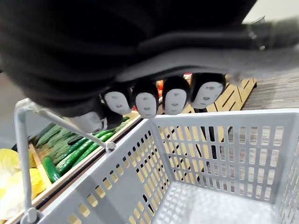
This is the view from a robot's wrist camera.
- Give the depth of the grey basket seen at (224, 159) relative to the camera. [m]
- 0.289 m
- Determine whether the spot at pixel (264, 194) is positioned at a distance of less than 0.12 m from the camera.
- no
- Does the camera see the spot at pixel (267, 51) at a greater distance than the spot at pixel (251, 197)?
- no
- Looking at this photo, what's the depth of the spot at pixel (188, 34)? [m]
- 0.053 m
